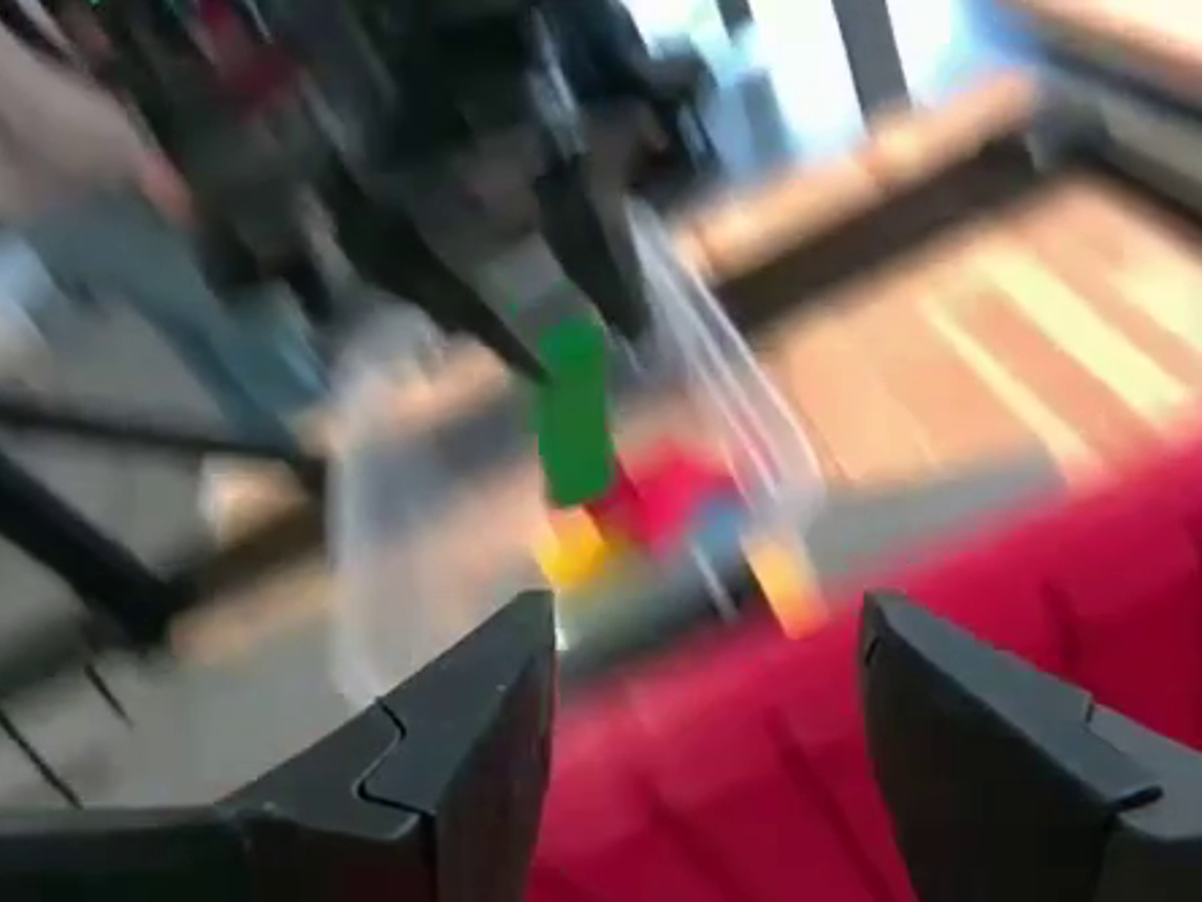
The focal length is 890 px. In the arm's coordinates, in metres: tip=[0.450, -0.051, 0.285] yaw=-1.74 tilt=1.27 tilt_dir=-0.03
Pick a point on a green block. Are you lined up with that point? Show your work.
Green block: at (572, 407)
Where the gripper would land if lowered straight down: below the image
Gap right in the image ≈ -0.073 m
Gap up in the image ≈ 0.195 m
Image right, in the arm's axes = (cos(yaw), sin(yaw)) = (cos(-1.74), sin(-1.74)) = (-0.168, -0.986)
Image up, in the arm's axes = (-sin(yaw), cos(yaw)) = (0.986, -0.168)
Move = gap right · image right + gap up · image up = -0.073 · (-0.168, -0.986) + 0.195 · (0.986, -0.168) = (0.205, 0.039) m
Target = tip + move = (0.450, -0.051) + (0.205, 0.039) = (0.655, -0.012) m
Length of the move = √(0.205² + 0.039²) = 0.209 m
Lined up (within 0.02 m)? 0.209 ≥ 0.02, so no
